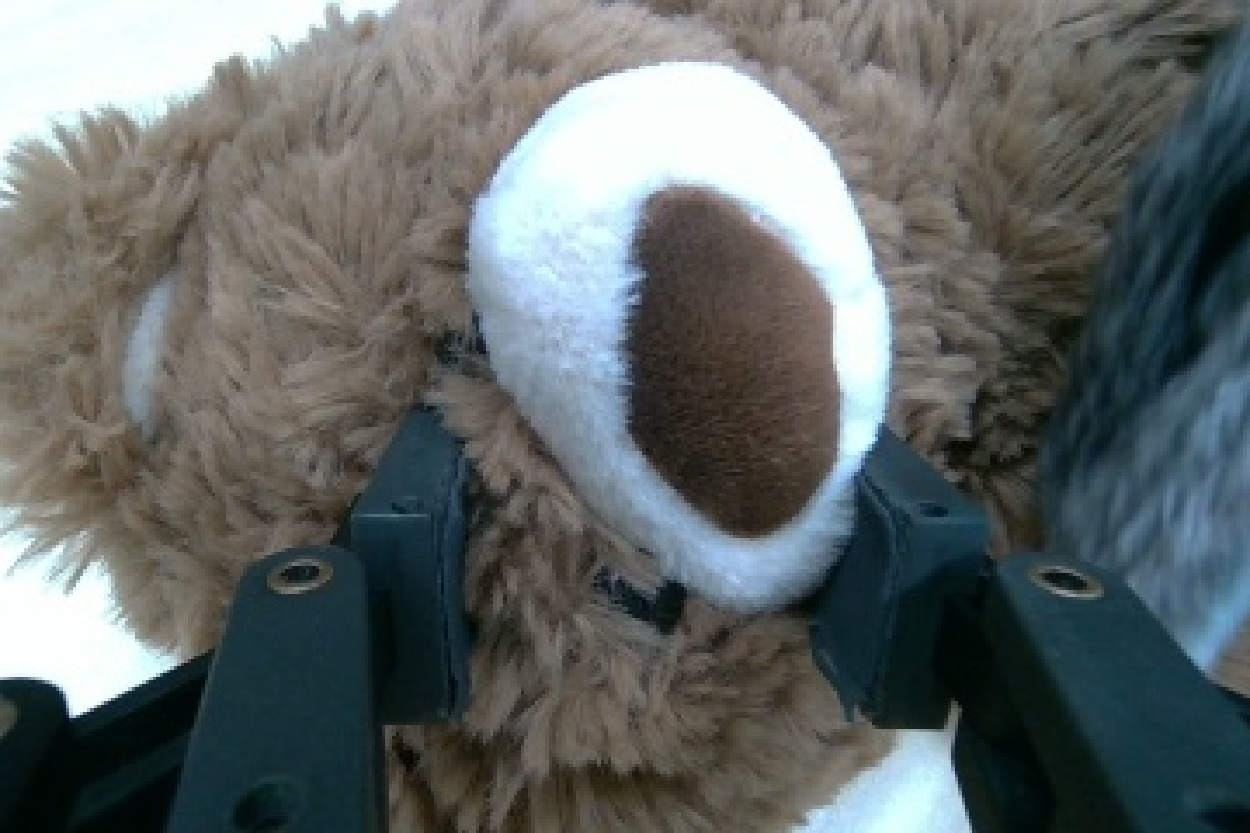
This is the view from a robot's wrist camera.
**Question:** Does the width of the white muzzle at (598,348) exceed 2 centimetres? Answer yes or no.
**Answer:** yes

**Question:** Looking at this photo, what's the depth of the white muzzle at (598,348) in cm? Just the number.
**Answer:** 8.7

